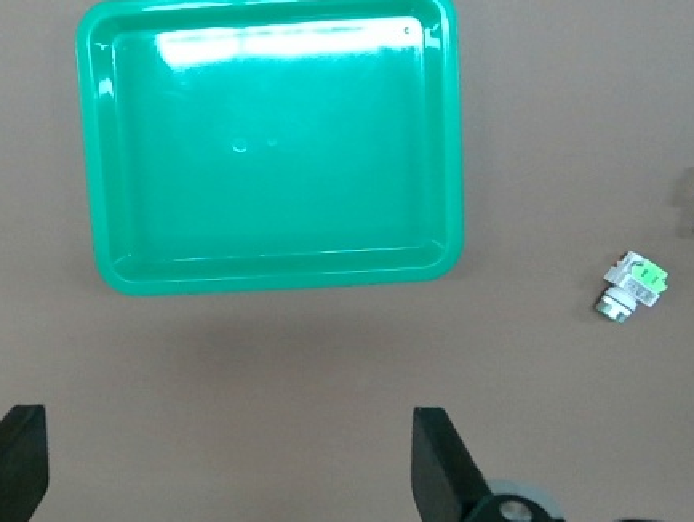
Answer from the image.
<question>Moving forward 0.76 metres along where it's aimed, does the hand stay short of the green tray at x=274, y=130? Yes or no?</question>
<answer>No.</answer>
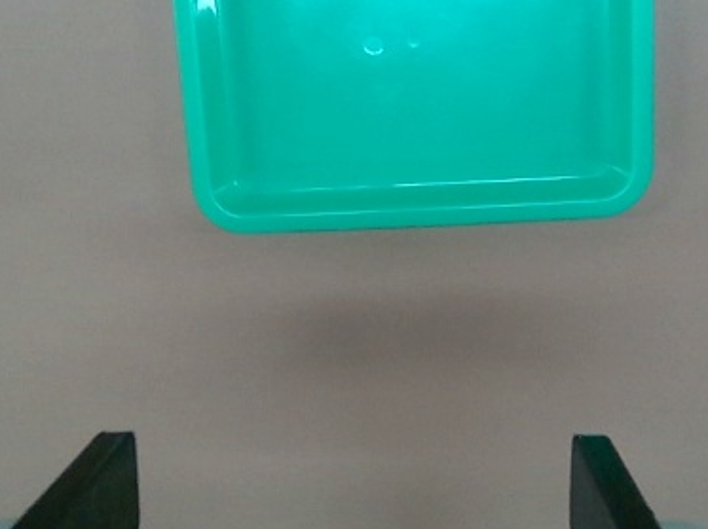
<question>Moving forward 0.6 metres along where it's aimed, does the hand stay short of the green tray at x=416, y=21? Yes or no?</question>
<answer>No.</answer>
